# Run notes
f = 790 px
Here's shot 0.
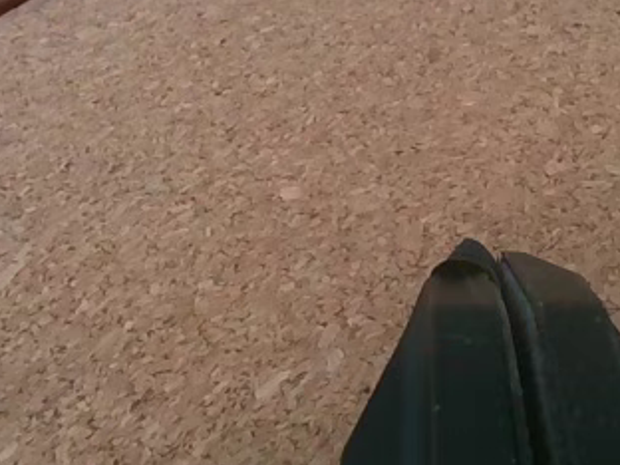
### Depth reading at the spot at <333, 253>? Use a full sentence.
The depth of the spot at <333, 253> is 11.9 cm.

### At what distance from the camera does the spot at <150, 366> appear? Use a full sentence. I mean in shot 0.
Along the camera's viewing axis, the spot at <150, 366> is 11.2 cm out.

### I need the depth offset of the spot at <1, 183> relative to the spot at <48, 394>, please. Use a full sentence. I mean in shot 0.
Seen from the camera, the spot at <1, 183> lies further off than the spot at <48, 394> by about 3.3 cm.

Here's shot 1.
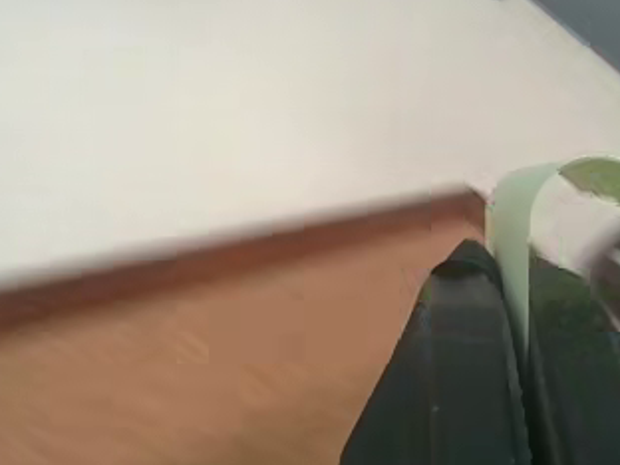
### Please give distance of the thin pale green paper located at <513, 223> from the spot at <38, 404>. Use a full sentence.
The thin pale green paper located at <513, 223> and the spot at <38, 404> are 15.6 cm apart.

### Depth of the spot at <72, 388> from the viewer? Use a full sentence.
In camera coordinates, the spot at <72, 388> has a depth of 21.8 cm.

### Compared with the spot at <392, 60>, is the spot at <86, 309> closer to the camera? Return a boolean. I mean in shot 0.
true

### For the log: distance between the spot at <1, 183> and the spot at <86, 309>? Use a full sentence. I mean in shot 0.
The vector from the spot at <1, 183> to the spot at <86, 309> has a length of 3.7 cm.

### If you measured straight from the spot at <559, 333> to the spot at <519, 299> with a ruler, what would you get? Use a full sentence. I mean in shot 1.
The distance from the spot at <559, 333> to the spot at <519, 299> is 0.8 cm.

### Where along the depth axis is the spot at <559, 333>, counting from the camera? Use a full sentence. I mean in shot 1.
The depth of the spot at <559, 333> is 7.2 cm.

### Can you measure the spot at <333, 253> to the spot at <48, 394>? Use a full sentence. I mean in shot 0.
A straight line from the spot at <333, 253> to the spot at <48, 394> would be 4.3 cm long.

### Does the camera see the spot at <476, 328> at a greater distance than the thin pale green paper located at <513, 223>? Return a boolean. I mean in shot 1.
false

